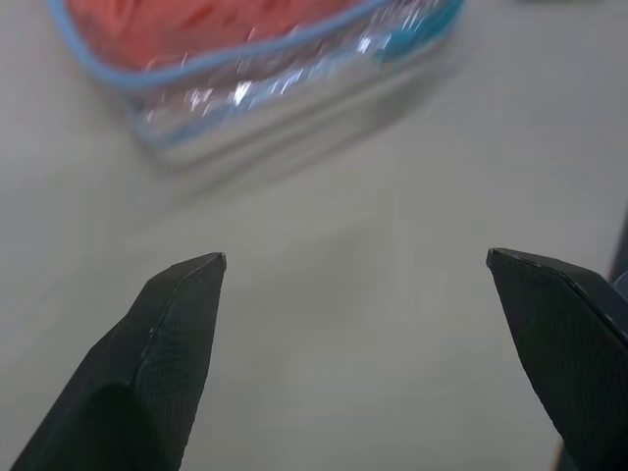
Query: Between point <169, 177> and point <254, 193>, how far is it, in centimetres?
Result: 4.2
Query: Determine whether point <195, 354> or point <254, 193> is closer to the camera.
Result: point <195, 354>
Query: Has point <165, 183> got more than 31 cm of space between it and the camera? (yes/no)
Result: no
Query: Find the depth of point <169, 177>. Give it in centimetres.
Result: 18.0
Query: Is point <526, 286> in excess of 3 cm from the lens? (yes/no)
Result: yes
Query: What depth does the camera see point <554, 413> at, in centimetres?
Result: 7.2
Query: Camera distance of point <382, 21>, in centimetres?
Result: 18.1
